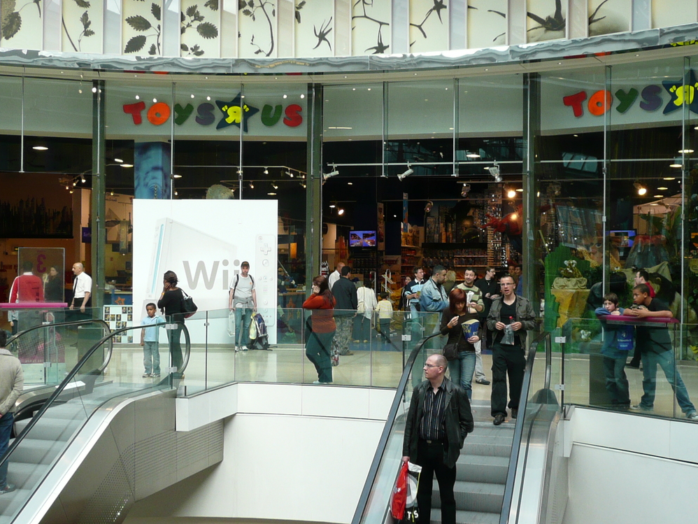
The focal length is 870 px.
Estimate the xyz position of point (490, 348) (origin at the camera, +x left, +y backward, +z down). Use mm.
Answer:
(-1546, -9514, 939)

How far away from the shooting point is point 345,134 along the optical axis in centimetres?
1710

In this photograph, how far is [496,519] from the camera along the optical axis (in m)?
7.91

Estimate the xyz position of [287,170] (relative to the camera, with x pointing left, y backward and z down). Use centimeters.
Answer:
(121, -1726, -181)

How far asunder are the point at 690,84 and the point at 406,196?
228 inches

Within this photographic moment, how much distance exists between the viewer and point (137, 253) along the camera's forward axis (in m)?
16.0

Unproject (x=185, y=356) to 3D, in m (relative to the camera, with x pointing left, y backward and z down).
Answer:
(2.08, -11.10, 1.20)

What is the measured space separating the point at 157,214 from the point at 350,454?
6.79 meters

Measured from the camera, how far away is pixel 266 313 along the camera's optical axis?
11869mm

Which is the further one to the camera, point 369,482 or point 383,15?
point 383,15

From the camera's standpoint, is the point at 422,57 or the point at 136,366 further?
the point at 422,57

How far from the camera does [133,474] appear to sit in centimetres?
988

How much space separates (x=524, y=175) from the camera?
16.3m

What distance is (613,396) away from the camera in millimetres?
9972

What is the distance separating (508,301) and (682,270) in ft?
21.8

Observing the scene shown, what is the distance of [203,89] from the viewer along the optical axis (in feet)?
56.6

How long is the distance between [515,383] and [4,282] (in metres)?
16.8

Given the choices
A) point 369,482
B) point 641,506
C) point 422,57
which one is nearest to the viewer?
point 369,482

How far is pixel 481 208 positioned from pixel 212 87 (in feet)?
19.1

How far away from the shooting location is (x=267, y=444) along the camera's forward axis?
38.7 ft

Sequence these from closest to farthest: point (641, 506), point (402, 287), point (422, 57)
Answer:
1. point (641, 506)
2. point (422, 57)
3. point (402, 287)

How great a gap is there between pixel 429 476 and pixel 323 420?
4.26 metres

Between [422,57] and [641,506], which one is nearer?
[641,506]
